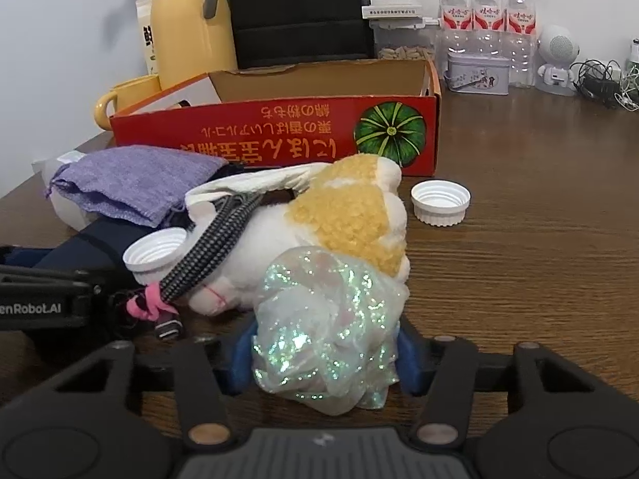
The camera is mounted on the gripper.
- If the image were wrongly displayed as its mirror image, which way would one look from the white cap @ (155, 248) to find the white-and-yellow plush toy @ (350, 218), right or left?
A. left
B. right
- A.
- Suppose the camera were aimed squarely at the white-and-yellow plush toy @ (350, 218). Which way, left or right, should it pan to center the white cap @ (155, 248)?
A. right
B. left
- B.
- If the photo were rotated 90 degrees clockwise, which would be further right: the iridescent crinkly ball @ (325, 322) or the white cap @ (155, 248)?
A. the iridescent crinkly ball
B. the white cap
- B.
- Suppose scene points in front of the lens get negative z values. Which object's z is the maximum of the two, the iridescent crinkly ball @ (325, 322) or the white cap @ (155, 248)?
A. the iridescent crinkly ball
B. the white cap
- A.
